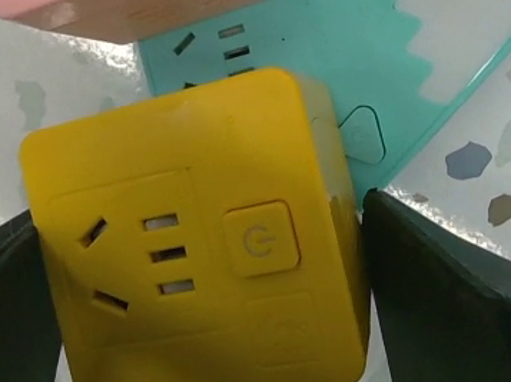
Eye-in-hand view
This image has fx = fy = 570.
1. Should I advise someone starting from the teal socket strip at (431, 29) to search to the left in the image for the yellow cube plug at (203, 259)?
Yes
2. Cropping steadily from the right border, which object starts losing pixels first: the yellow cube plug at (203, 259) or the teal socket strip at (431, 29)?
The teal socket strip
